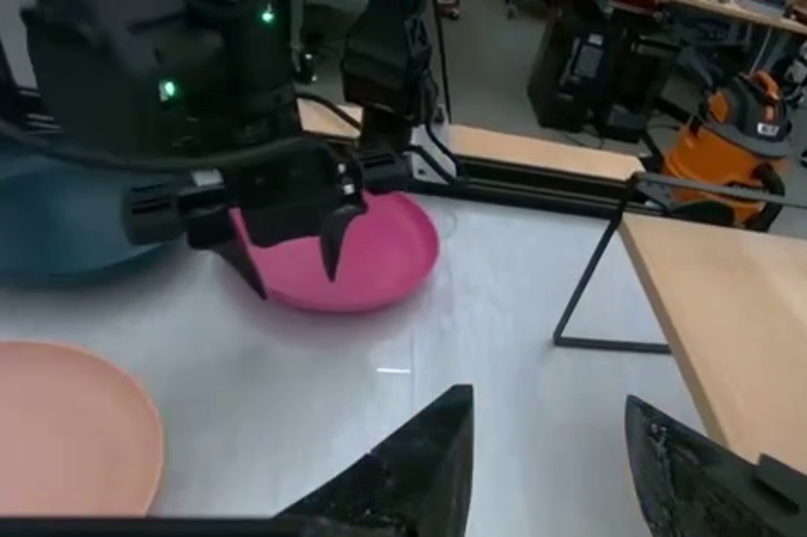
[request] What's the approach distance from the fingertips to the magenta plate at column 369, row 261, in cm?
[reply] 38.5
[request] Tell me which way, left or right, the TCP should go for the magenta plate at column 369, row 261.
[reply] left
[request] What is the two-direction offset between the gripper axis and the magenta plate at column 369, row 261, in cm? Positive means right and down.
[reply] (-11.7, 7.8)
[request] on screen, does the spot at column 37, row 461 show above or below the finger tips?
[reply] below
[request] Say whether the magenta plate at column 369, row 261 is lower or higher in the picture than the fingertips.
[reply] higher
